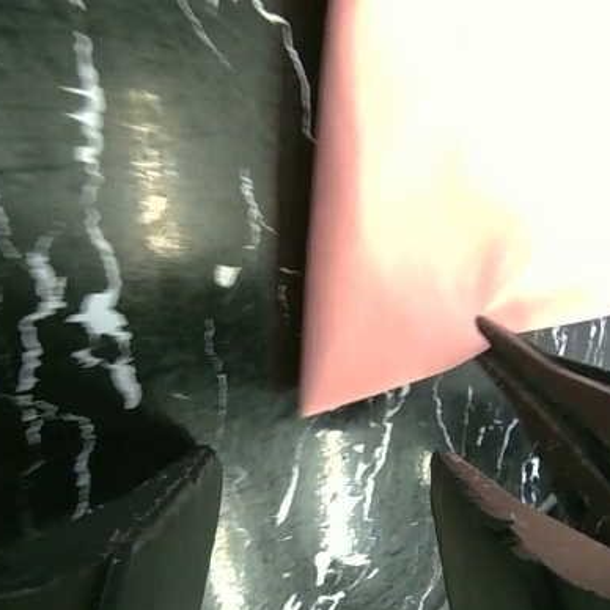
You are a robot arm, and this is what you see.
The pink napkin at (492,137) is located twelve centimetres from the end effector's fingertips.
